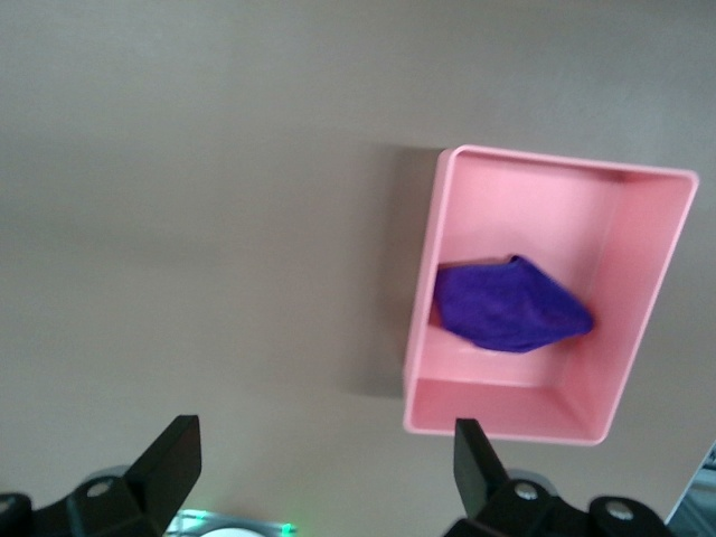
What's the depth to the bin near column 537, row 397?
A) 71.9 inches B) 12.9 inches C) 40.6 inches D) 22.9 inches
D
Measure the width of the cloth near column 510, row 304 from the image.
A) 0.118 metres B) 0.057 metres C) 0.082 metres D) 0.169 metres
A
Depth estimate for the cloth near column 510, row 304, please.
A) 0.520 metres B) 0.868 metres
A
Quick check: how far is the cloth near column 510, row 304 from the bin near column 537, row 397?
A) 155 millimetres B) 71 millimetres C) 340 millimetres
A
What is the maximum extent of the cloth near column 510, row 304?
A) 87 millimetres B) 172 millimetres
B
